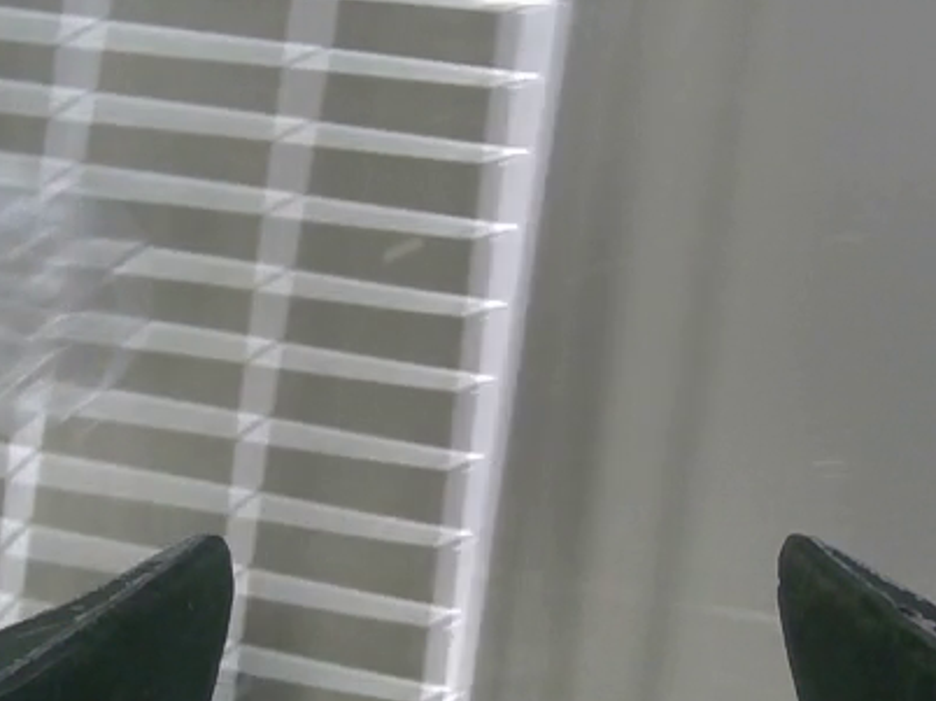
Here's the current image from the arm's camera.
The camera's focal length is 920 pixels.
Operator: What's the along-axis gap between the gripper tips and the dish rack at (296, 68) in cm?
Robot: 26.2
Operator: Left or right: which way must the jaws travel to line up with the dish rack?
Robot: left
